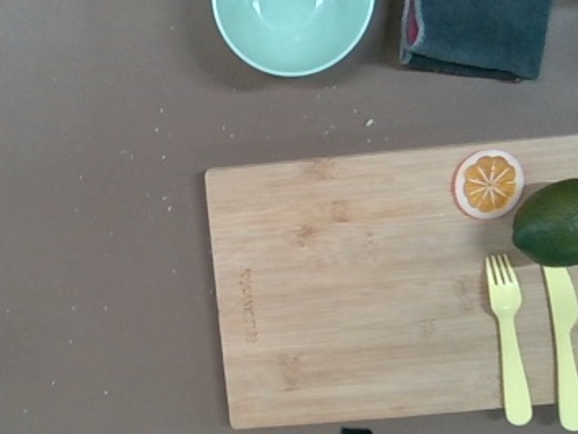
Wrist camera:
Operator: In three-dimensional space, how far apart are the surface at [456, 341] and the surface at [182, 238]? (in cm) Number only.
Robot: 25.6
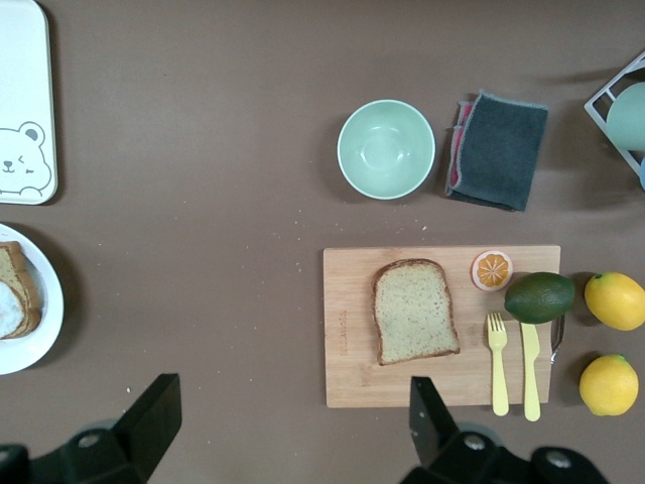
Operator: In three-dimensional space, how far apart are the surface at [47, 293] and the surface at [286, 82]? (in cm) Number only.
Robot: 44.7
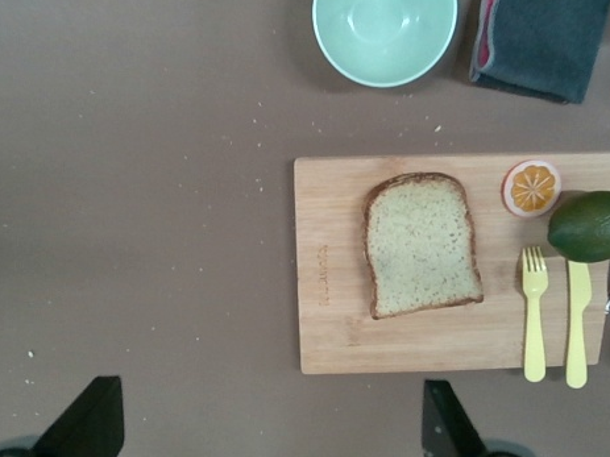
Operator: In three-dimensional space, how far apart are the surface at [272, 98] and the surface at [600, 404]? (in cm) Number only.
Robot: 51.2
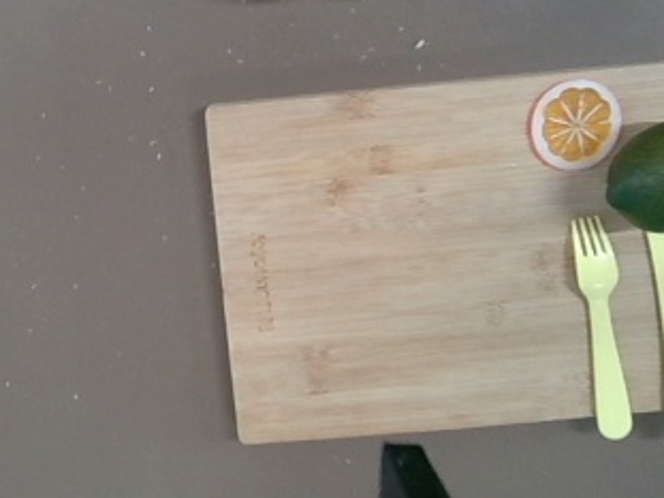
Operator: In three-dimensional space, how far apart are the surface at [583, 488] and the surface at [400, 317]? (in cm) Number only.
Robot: 19.3
